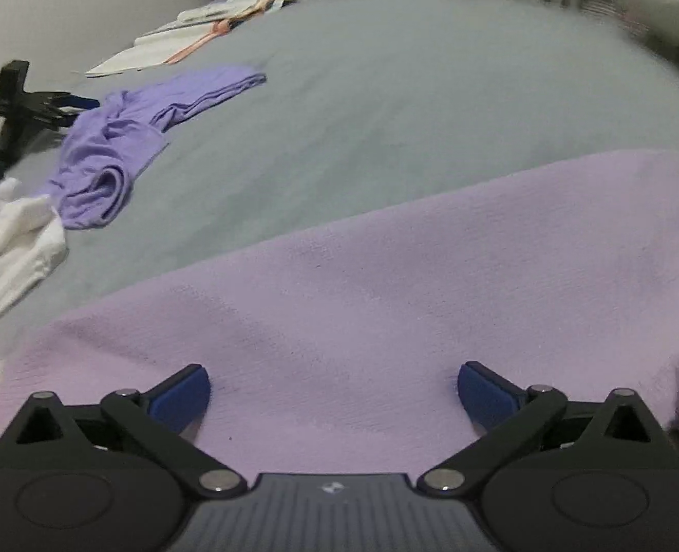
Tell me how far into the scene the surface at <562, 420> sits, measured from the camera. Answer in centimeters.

8.1 centimeters.

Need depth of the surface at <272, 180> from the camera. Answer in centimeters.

25.7 centimeters.

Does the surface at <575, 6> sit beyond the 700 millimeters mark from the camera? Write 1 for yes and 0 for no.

1

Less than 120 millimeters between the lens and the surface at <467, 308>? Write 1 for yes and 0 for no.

0

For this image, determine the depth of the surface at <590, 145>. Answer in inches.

10.6 inches.

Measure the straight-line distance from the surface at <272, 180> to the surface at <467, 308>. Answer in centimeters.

15.9 centimeters.

